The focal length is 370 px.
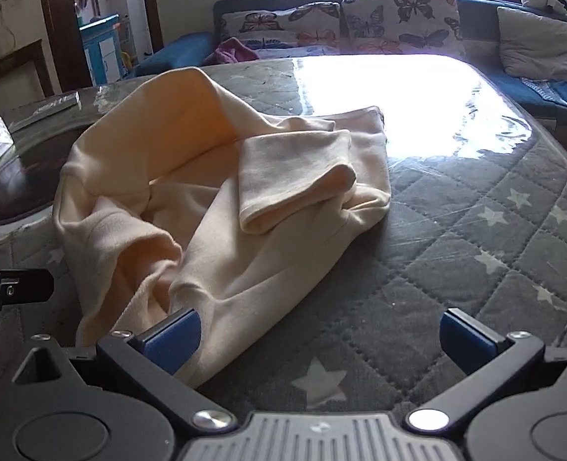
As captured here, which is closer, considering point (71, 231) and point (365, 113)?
point (71, 231)

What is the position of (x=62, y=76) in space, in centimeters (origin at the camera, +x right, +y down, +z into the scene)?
(-159.8, -106.5, 211.0)

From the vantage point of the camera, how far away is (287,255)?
0.666 ft

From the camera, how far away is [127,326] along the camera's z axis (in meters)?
0.158

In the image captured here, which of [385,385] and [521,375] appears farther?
[385,385]

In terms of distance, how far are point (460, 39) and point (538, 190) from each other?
1.760 metres

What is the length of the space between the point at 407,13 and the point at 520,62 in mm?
664

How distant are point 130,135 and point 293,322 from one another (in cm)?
16.9

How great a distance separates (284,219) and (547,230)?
18.8cm

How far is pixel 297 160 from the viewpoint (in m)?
0.261

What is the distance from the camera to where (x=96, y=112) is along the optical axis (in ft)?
1.725

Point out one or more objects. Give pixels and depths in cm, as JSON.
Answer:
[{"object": "quilted star-print table", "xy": [494, 256], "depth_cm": 20.4}]

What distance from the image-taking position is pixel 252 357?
0.175 metres

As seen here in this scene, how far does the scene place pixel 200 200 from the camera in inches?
9.96

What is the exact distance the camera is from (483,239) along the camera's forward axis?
0.712ft

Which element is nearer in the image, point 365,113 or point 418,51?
point 365,113

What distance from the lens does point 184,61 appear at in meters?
1.376

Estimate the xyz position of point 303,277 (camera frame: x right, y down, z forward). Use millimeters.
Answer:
(11, 25, 195)
